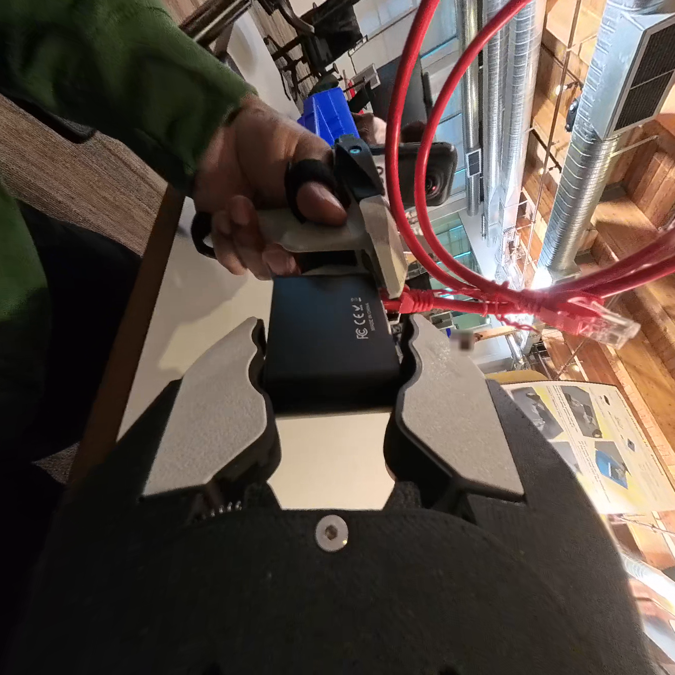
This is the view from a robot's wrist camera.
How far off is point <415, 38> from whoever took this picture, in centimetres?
11.4 cm
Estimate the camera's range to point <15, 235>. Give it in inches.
7.4 in
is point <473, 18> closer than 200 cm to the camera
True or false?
false
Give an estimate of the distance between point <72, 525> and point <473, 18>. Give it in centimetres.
711.3 cm
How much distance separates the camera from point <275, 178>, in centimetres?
18.2 cm
